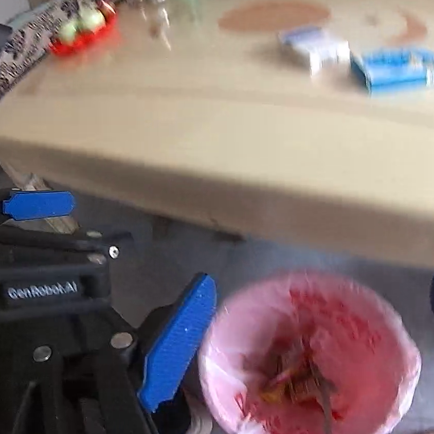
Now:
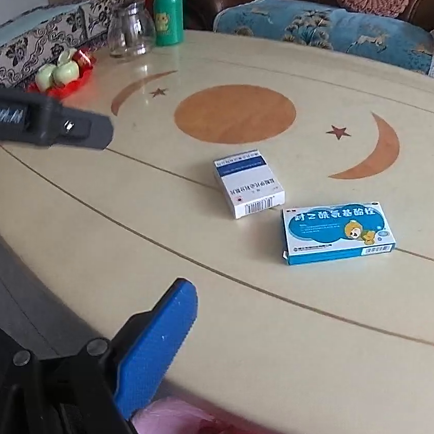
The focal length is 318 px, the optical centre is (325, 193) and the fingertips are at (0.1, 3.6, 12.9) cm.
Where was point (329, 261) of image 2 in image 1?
[402, 90]
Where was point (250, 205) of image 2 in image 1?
[323, 57]
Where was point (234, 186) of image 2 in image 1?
[305, 44]
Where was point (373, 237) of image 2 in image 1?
[433, 66]
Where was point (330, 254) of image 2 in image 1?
[403, 83]
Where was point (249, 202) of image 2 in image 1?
[322, 54]
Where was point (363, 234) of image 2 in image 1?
[424, 64]
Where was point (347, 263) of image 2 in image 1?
[417, 91]
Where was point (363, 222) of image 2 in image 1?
[422, 57]
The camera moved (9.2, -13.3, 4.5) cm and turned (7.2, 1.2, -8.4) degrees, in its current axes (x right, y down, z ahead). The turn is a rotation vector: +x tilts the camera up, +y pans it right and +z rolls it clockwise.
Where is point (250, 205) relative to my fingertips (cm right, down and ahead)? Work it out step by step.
Match in image 1: (323, 57)
Lens distortion: too large to triangulate
Estimated depth ≈ 34.1 cm
Right of the camera ≈ -8.2 cm
Down from the camera ≈ 1.3 cm
Offset = (right, down, depth) - fingertips = (-8.2, 1.3, 34.1) - (0.1, 3.6, 12.9) = (-8.3, -2.3, 21.2) cm
Would the fingertips close on that exact spot? no
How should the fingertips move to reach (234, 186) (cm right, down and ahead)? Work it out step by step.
Match in image 1: (305, 44)
Lens distortion: too large to triangulate
Estimated depth ≈ 35.0 cm
Right of the camera ≈ -10.4 cm
Down from the camera ≈ -0.8 cm
Offset = (right, down, depth) - fingertips = (-10.4, -0.8, 35.0) - (0.1, 3.6, 12.9) = (-10.5, -4.4, 22.1) cm
Would the fingertips close on that exact spot? no
